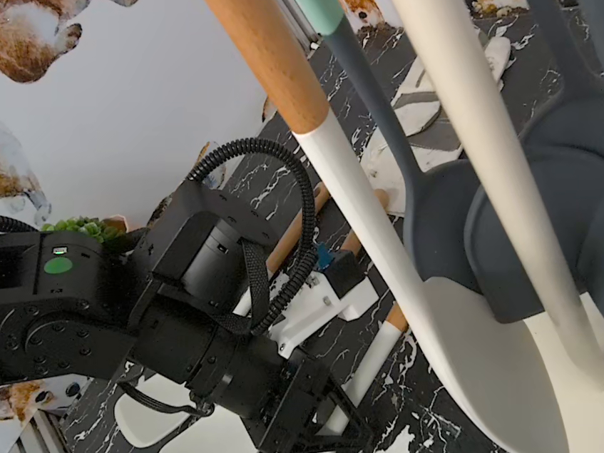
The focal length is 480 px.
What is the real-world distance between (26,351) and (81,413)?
478mm

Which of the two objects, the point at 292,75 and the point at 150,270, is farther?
the point at 150,270

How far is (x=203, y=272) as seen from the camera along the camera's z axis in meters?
0.289

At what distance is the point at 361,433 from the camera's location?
0.388 metres

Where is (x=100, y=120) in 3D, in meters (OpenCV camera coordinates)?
(-0.292, -0.143, 0.714)

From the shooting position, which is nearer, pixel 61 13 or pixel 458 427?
pixel 458 427

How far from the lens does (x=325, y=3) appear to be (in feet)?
0.553

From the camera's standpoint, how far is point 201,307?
29.8 cm

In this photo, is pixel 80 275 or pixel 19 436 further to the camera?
pixel 19 436

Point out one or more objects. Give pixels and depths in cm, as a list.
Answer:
- wood-handled spatula [404, 261]: 18.5 cm

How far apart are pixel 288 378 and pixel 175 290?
0.102 metres

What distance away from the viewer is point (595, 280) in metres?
0.234

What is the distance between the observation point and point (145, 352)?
29.1cm

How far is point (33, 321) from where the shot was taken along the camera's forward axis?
25.9cm

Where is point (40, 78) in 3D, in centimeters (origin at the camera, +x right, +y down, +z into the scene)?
(-34.9, -18.5, 66.1)

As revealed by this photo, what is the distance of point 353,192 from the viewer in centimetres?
16.2

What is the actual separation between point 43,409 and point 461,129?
30.86 inches

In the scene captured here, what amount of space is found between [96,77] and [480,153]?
65.5cm
